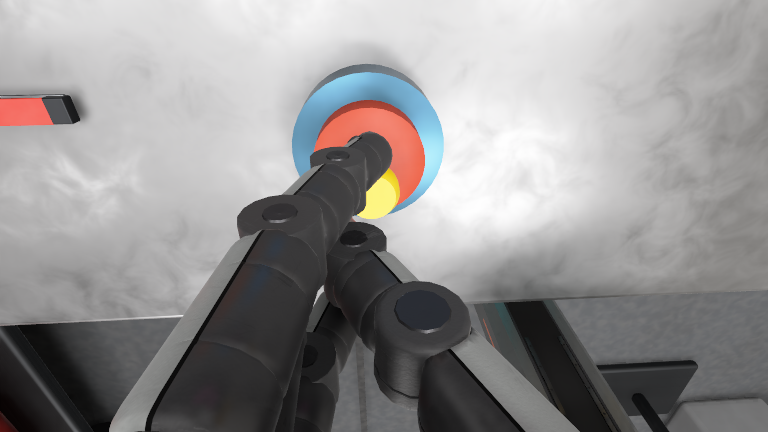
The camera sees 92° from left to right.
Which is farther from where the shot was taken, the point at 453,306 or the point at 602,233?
the point at 602,233

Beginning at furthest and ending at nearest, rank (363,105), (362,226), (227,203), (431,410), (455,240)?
(455,240) > (227,203) > (363,105) > (362,226) > (431,410)

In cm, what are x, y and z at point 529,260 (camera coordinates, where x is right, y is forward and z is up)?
(21.4, 54.6, -6.5)

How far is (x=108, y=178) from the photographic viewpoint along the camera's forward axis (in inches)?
17.48

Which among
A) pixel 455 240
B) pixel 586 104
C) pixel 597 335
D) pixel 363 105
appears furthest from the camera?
pixel 597 335

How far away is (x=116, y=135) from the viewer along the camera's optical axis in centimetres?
41.9

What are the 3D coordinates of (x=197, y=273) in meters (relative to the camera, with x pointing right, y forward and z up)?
(-0.262, 0.523, -0.081)

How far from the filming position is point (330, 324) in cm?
11.3

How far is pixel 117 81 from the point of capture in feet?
1.280

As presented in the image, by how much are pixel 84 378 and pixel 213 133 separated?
205.6 cm

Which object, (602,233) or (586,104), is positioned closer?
(586,104)

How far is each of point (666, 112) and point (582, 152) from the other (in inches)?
3.99

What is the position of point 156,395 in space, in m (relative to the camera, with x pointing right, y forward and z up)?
(-0.026, 0.043, -0.021)

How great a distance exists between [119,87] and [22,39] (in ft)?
0.292

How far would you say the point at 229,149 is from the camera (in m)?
0.434

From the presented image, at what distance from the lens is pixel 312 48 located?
385 mm

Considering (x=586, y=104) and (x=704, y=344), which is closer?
(x=586, y=104)

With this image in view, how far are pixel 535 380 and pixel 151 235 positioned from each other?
827 mm

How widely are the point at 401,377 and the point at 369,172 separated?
0.190 ft

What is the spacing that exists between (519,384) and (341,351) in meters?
0.056

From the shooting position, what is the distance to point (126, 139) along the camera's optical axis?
42.2 cm

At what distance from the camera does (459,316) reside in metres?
0.082

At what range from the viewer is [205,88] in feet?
1.308
